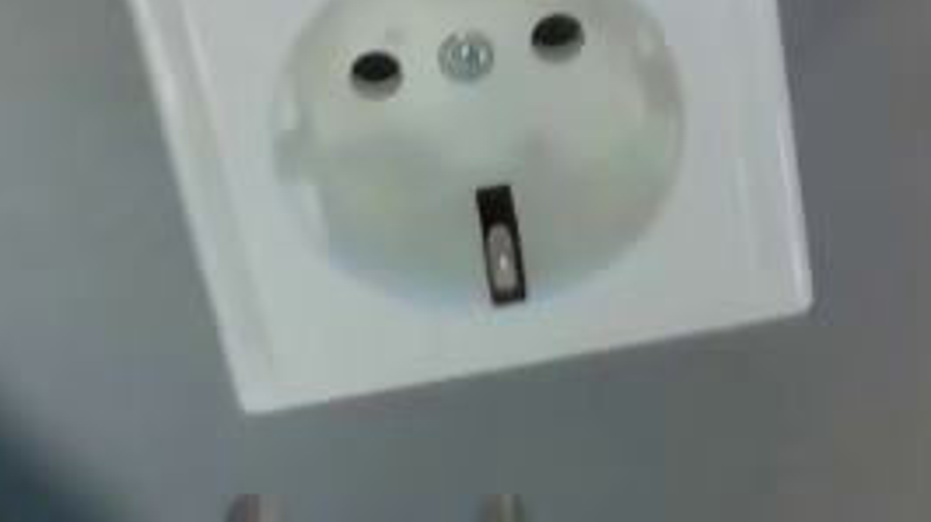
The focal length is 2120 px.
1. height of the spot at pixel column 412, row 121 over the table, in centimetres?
3.3 cm.
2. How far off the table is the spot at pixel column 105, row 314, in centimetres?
0.0 cm.
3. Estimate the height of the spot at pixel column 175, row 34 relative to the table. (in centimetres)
5.0 cm.
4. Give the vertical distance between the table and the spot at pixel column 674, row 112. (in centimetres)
4.9 cm.
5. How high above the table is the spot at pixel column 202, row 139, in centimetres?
5.0 cm.
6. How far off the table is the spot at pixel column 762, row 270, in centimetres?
4.9 cm.
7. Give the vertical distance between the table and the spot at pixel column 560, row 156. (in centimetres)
3.6 cm.
